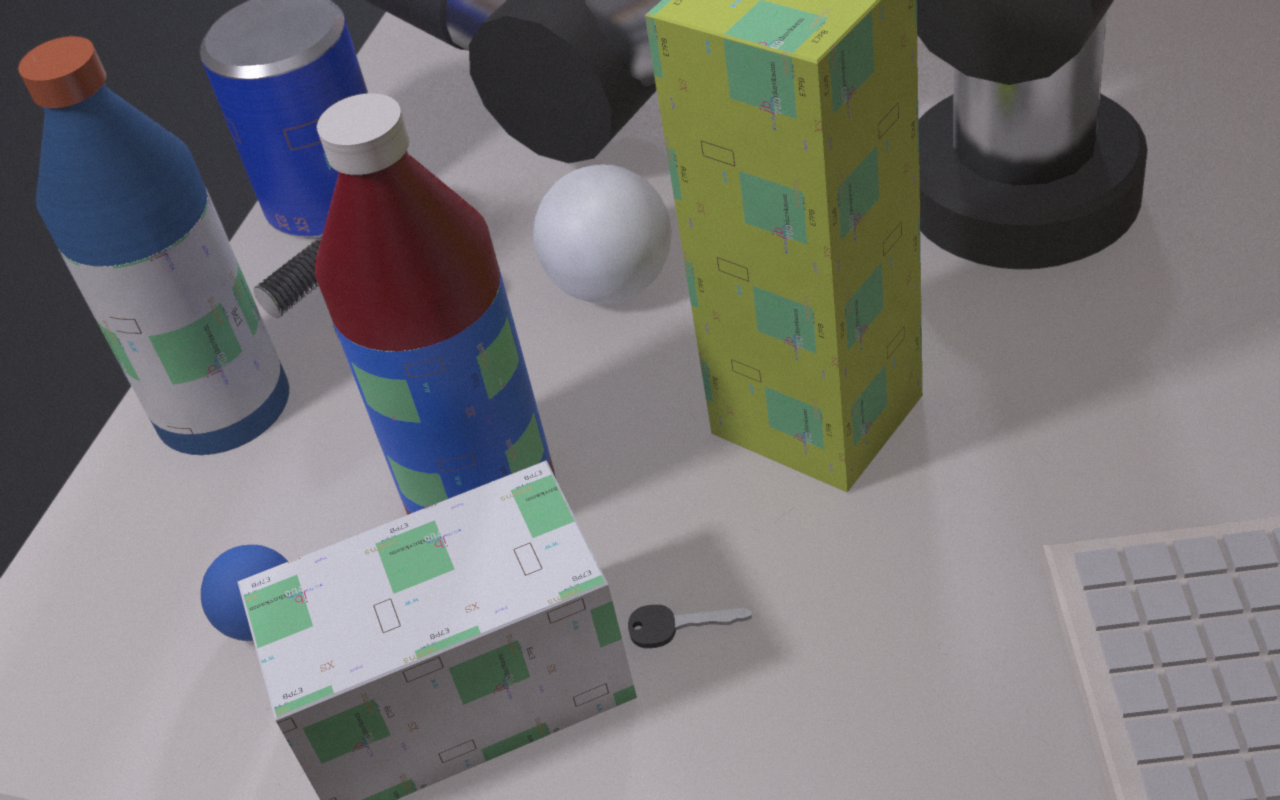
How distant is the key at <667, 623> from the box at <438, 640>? Around 0.114 metres, point to point.
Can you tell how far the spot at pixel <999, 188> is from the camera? 0.735 metres, roughly.
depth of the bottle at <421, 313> Depth: 0.574 metres.
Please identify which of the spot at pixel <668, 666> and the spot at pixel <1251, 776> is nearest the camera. It looks like the spot at pixel <1251, 776> is nearer.
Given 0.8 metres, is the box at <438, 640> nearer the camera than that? yep
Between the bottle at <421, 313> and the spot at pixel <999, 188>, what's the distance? roughly 0.304 metres
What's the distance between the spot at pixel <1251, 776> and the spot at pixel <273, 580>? It's about 0.353 metres.
